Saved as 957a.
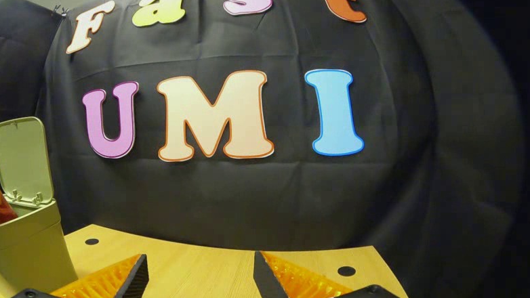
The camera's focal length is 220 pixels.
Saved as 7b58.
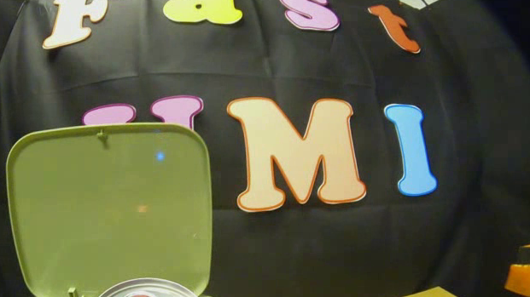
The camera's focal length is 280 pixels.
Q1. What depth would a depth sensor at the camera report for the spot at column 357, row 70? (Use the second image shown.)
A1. 77.0 centimetres.

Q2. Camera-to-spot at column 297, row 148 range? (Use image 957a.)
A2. 66.3 centimetres.

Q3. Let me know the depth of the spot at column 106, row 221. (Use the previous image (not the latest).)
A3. 66.0 centimetres.

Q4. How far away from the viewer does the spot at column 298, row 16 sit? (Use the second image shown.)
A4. 78.2 centimetres.

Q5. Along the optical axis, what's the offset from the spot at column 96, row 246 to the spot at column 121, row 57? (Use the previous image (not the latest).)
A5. 14.4 centimetres.

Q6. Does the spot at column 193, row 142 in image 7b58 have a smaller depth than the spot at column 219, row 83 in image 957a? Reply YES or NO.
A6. YES.

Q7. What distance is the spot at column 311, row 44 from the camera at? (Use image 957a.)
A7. 66.8 centimetres.

